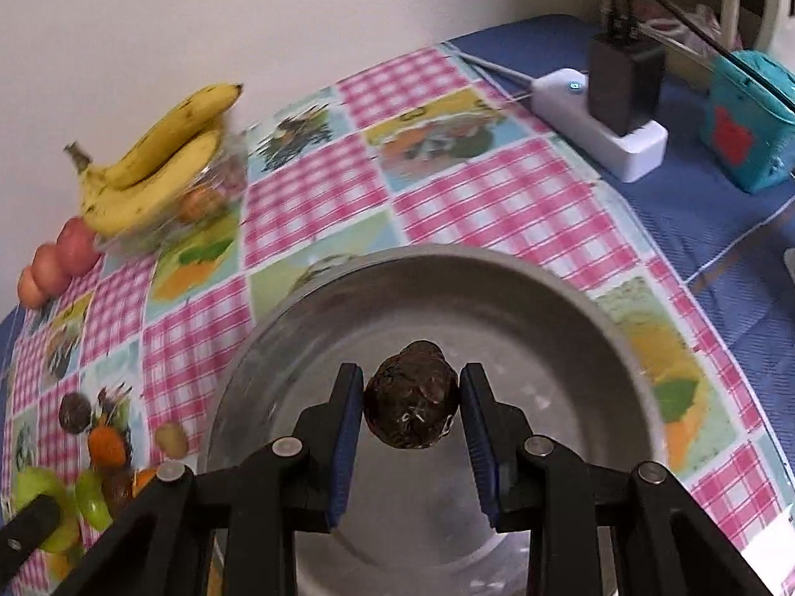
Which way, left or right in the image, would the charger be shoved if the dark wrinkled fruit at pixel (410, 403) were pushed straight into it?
right

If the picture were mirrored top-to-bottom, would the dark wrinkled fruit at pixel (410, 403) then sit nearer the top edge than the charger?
yes

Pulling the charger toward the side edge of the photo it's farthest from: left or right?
left

